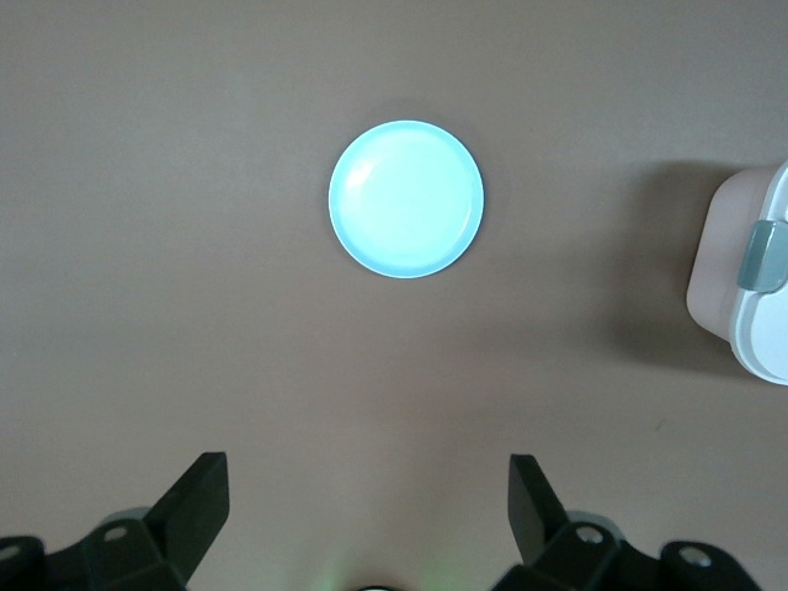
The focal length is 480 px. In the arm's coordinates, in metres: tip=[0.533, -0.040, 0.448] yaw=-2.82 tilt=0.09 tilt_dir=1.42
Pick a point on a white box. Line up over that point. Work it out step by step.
White box: pixel (754, 289)
Going straight down, the gripper lands at: (404, 291)
Offset right in the picture: about 0.330 m
Offset up in the picture: about 0.021 m
Picture right, in the arm's axes = (cos(yaw), sin(yaw)) = (cos(-2.82), sin(-2.82)) = (-0.949, -0.316)
Picture up, in the arm's axes = (-sin(yaw), cos(yaw)) = (0.316, -0.949)
Move = offset right * picture right + offset up * picture up = 0.330 * (-0.949, -0.316) + 0.021 * (0.316, -0.949) = (-0.307, -0.124) m
New position = tip + move = (0.533, -0.040) + (-0.307, -0.124) = (0.226, -0.164) m
Length of the move = sqrt((-0.307)^2 + (-0.124)^2) = 0.331 m
Already lined up (within 0.02 m)? 0.331 >= 0.02, so no
